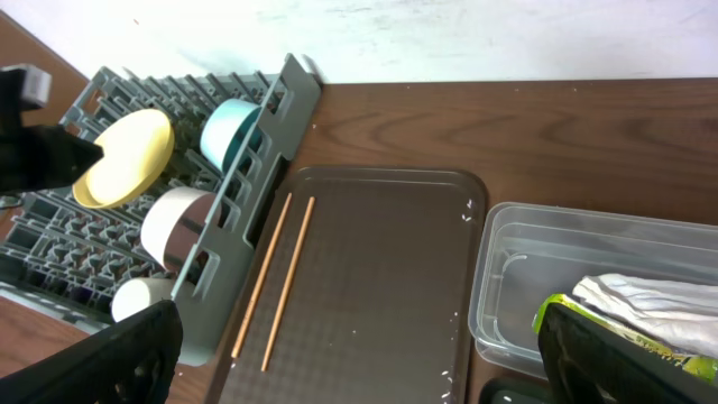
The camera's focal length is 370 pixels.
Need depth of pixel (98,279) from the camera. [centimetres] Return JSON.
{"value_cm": 58.2}

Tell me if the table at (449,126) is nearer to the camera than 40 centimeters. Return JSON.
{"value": false}

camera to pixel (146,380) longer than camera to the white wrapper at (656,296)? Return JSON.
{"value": false}

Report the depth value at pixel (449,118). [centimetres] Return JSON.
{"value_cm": 53.5}

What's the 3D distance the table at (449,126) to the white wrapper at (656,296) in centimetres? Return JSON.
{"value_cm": 31.2}

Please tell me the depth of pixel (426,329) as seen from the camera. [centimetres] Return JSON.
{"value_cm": 40.7}

